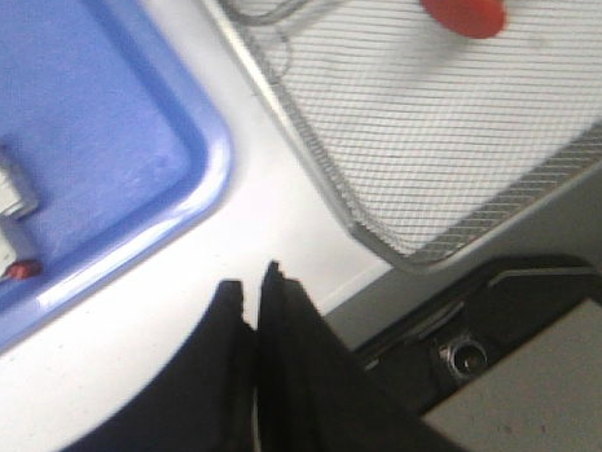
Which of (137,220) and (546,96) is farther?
(546,96)

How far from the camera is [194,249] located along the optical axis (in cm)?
33.2

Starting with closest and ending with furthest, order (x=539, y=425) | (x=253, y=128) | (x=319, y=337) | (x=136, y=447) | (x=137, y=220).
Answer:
(x=136, y=447)
(x=319, y=337)
(x=137, y=220)
(x=253, y=128)
(x=539, y=425)

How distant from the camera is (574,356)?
0.845 m

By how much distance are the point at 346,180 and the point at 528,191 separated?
0.097 meters

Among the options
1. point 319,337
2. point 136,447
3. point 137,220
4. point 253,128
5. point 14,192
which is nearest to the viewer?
point 136,447

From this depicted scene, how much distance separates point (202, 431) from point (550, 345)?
89.5 cm

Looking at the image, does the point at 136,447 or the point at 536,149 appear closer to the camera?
the point at 136,447

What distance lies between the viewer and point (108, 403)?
327 millimetres

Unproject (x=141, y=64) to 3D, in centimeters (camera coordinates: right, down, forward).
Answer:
(-8.1, -8.2, 31.4)

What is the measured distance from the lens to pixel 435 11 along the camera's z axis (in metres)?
0.250

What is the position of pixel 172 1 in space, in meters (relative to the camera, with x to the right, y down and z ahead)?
(-0.069, -0.121, 0.333)

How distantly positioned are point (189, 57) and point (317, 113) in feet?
0.247

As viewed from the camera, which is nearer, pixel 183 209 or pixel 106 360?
pixel 183 209

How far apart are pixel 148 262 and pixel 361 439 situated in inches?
10.75

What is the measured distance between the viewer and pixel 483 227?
0.869ft

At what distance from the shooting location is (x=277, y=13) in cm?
29.8

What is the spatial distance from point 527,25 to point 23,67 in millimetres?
271

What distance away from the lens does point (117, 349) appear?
32.7 centimetres

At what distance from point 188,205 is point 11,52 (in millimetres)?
129

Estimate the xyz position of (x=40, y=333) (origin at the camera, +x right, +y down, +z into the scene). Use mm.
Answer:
(-133, 55, 324)

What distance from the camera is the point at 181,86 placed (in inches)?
11.95

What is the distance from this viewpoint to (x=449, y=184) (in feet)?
1.130
